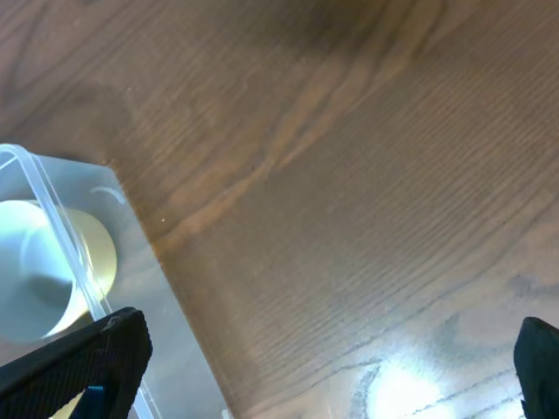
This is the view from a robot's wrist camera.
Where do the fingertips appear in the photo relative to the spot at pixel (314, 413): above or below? In the photo, the fingertips are above the spot at pixel (314, 413).
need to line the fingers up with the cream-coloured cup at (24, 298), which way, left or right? The answer is left.
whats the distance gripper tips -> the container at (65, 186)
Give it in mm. Estimated at 310 mm.
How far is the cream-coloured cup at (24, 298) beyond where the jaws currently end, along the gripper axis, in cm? It's 21.1 cm.
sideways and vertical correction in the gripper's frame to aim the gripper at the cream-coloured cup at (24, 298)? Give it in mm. Move the gripper 282 mm left and 155 mm down.
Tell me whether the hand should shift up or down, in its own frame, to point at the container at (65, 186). In the gripper's frame, the vertical direction toward the container at (65, 186) is down.
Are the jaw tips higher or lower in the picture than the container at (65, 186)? The jaw tips are lower in the picture.
